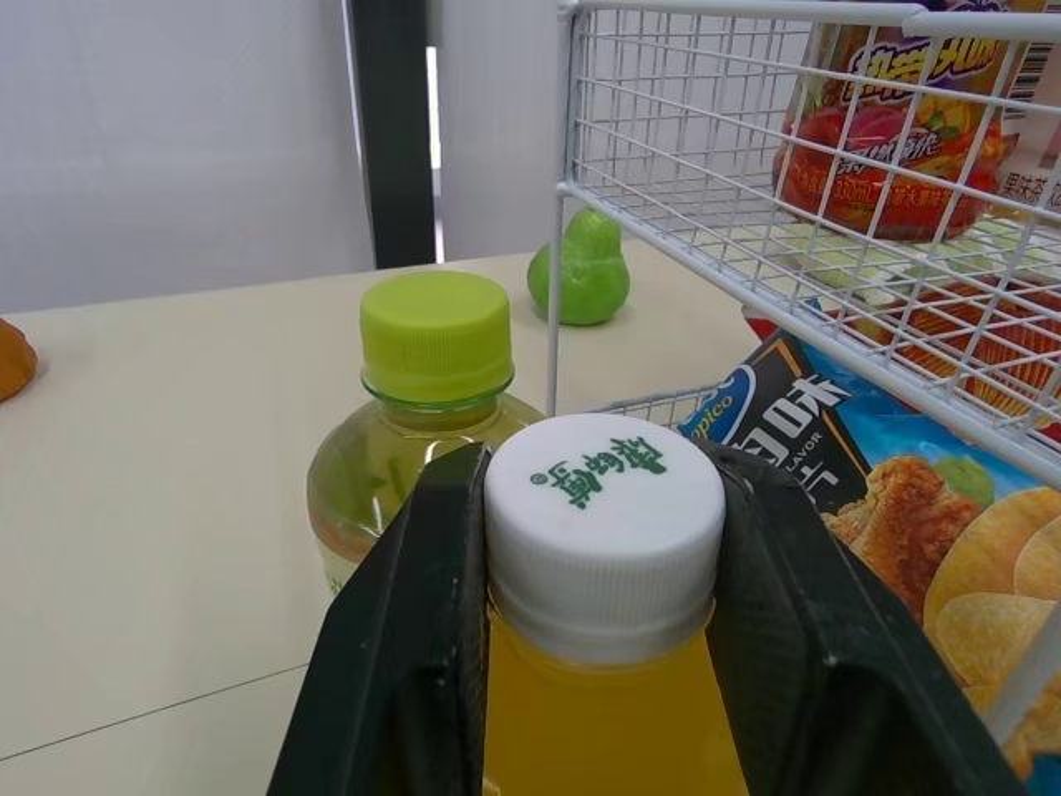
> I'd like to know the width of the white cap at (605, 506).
Around 2.7 cm.
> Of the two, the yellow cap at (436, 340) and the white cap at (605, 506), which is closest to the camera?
The white cap.
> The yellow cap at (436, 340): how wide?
Around 2.8 cm.
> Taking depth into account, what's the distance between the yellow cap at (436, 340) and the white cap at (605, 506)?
Around 5.5 cm.
